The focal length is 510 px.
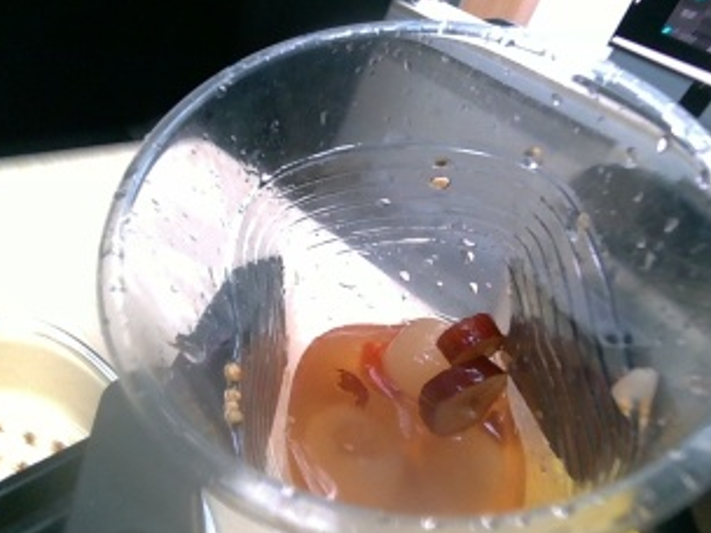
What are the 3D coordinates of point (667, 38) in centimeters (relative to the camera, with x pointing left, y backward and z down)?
(-85.6, -138.7, -62.5)

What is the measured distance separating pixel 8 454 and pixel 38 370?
0.098ft

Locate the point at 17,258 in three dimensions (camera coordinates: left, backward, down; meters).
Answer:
(0.258, -0.384, -0.006)

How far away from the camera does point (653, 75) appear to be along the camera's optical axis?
57.21 inches

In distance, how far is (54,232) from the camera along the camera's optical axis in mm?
418

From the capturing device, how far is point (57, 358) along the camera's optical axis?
186mm

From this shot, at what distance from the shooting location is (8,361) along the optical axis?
0.602ft

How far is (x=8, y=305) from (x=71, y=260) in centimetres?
6.2

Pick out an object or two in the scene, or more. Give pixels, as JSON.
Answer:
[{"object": "clear plastic cup", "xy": [443, 302]}]

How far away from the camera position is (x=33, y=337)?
18.5 cm

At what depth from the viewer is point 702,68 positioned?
1.372 m

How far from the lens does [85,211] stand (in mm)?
451

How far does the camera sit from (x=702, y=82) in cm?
139.3
